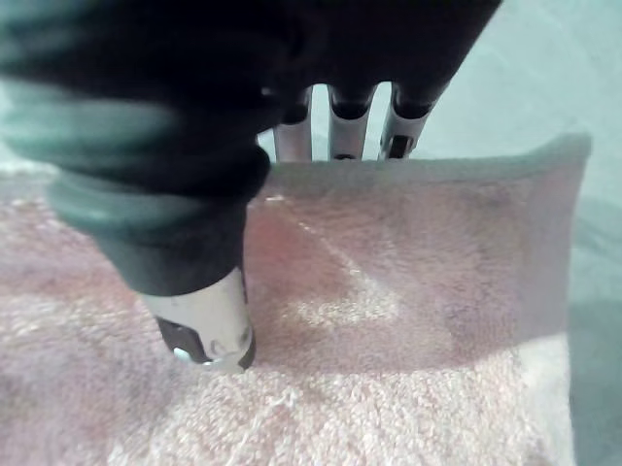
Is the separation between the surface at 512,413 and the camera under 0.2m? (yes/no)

yes

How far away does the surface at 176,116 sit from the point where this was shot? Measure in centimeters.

4.5cm

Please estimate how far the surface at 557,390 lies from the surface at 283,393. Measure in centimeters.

12.0cm

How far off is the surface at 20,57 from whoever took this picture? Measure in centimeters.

3.6cm

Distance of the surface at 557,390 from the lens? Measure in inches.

4.9in

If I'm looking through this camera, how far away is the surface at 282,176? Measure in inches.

4.6in

